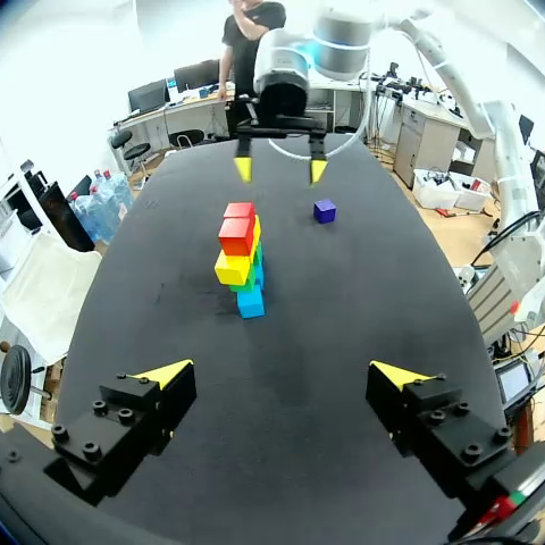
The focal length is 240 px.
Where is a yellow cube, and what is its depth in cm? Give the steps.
Location: (232, 267)
Edges: (214, 265), (248, 273)
Apparent size = sqrt((248 - 214)**2 + (273 - 265)**2) = 35 px
Physical size ~ 3.8 cm
Distance from the camera = focal length * physical size / apparent size = 240 * 3.8 / 35 = 26.1 cm
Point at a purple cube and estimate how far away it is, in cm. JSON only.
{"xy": [326, 209], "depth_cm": 40.1}
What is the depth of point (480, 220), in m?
1.595
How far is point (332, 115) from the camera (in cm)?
224.6
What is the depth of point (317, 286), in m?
0.341
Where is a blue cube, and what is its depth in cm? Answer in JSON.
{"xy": [250, 301], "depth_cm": 29.6}
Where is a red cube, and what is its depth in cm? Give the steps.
Location: (237, 229)
Edges: (235, 255), (237, 219)
Apparent size = sqrt((237 - 235)**2 + (255 - 219)**2) = 36 px
Physical size ~ 4.0 cm
Distance from the camera = focal length * physical size / apparent size = 240 * 4.0 / 36 = 26.7 cm
